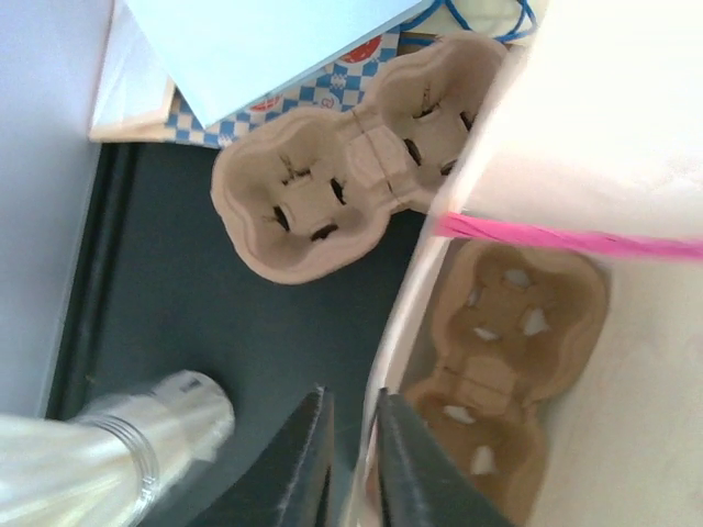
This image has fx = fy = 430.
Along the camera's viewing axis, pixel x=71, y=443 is 0.186 m out.
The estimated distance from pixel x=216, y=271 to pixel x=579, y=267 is 0.264 m.
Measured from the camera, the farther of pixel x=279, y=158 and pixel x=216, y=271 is pixel x=216, y=271.
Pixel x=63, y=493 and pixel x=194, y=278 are 0.191 m apart.
